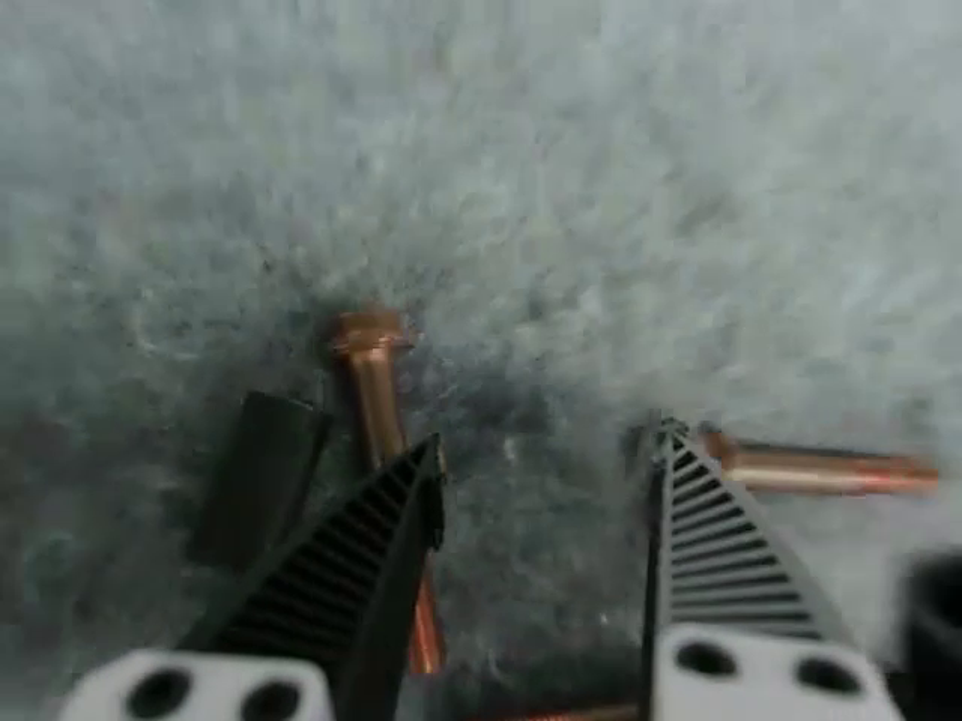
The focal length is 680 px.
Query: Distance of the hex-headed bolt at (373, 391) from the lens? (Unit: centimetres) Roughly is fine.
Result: 14 cm
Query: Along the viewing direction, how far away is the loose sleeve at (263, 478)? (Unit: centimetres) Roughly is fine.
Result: 13 cm
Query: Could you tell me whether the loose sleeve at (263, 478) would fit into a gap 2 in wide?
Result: yes
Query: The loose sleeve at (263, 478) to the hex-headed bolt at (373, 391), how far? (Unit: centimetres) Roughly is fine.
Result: 3 cm
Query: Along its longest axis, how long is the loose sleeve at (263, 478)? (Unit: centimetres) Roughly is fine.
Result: 3 cm
